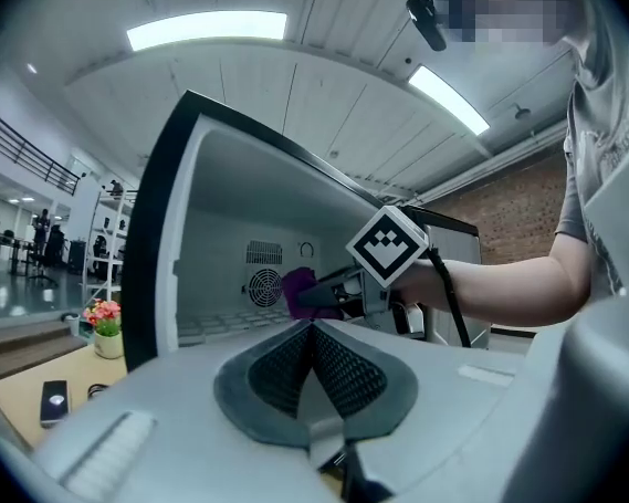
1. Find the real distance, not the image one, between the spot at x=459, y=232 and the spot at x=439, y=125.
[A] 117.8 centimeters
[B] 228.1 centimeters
[B]
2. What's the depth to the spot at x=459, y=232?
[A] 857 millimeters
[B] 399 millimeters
[B]
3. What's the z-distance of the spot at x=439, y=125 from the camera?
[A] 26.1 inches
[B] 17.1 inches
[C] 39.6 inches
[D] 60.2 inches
[D]
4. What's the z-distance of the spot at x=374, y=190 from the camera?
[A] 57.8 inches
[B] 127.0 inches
[B]
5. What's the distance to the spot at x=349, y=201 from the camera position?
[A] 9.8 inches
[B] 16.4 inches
[A]
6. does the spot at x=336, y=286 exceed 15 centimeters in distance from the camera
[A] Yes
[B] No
[A]
